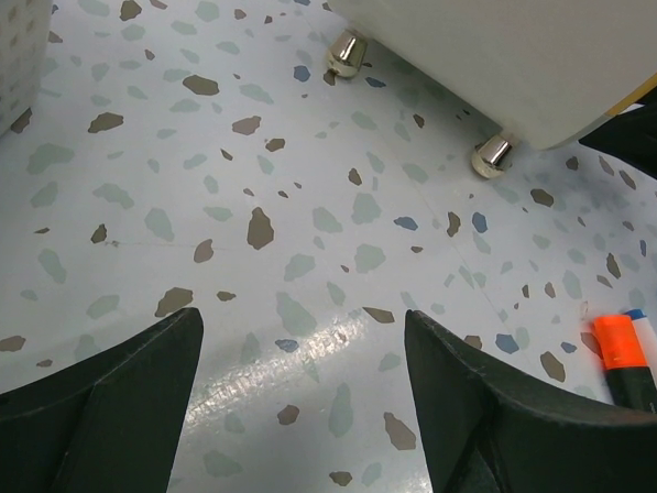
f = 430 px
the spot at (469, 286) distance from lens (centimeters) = 26
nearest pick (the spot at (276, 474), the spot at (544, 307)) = spot at (276, 474)
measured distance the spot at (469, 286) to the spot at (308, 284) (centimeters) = 10
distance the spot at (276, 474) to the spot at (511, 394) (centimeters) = 13
